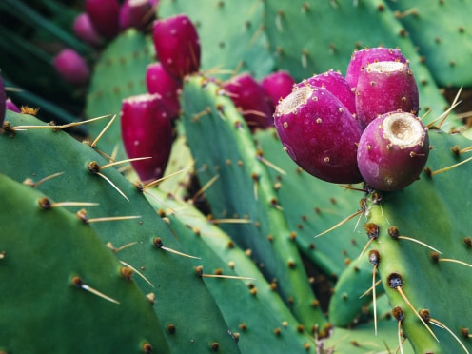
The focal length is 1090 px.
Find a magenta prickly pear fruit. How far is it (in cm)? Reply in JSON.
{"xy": [319, 134], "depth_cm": 58.2}
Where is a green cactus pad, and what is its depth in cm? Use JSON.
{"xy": [244, 191], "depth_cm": 81.6}
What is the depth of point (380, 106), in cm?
59.4
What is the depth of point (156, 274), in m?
0.617
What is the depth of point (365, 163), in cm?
57.2
